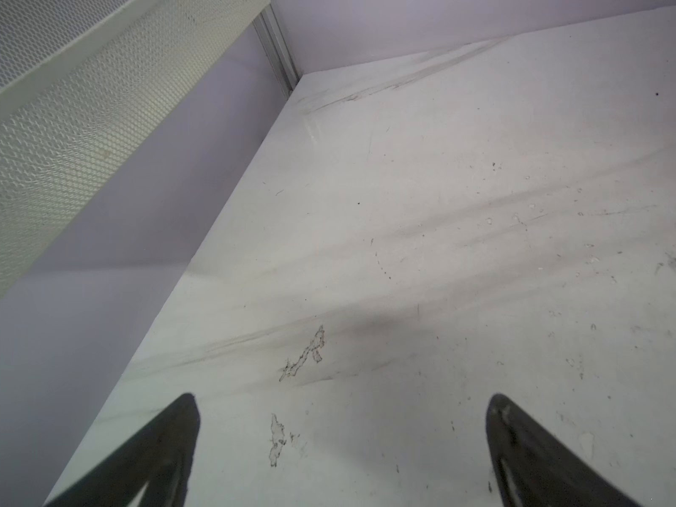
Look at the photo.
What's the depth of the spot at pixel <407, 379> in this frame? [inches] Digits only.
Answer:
7.4
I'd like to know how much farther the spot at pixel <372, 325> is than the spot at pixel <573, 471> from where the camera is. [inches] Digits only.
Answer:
6.0
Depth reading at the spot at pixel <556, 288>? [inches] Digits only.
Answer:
7.3
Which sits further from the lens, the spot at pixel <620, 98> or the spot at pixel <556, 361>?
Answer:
spot at pixel <620, 98>
